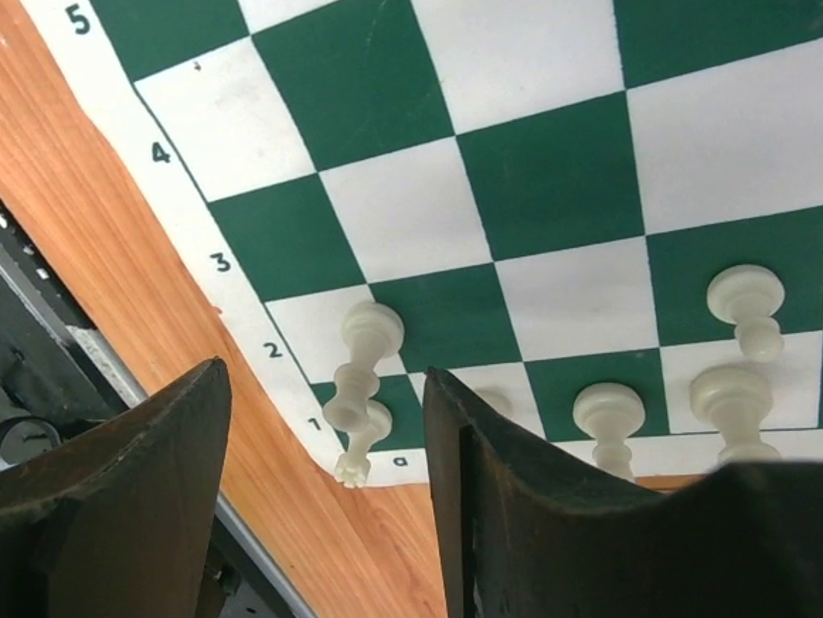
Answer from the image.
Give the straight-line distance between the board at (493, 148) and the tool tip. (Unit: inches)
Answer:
2.7
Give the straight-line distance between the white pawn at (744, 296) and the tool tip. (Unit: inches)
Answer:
4.0
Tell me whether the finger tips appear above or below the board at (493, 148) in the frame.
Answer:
below
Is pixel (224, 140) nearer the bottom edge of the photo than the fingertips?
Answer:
no
